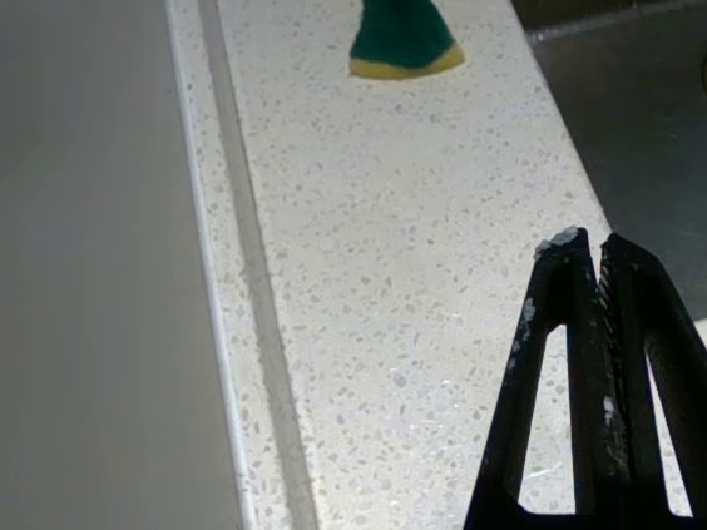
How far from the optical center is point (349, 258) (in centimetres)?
37.5

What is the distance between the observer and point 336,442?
13.20 inches

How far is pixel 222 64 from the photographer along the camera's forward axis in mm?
430

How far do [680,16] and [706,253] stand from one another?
25.4cm

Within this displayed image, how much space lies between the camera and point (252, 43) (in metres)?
0.45

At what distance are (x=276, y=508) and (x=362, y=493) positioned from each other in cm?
4.8

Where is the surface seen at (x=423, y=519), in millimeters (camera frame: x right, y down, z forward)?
(27, 99, 313)

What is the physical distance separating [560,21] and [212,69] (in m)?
0.42

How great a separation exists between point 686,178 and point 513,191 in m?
0.30

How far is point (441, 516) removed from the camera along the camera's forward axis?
1.027ft

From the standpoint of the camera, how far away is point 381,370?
13.66 inches

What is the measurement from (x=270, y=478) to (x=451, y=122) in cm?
20.0

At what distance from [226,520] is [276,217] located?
157mm

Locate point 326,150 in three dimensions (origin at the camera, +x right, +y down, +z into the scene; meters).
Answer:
(-0.012, -0.055, 0.406)

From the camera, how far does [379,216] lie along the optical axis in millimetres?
384

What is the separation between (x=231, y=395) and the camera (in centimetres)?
31.0

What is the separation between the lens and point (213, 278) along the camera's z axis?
0.34 metres

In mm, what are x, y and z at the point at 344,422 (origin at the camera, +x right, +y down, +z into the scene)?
(-3, 65, 339)
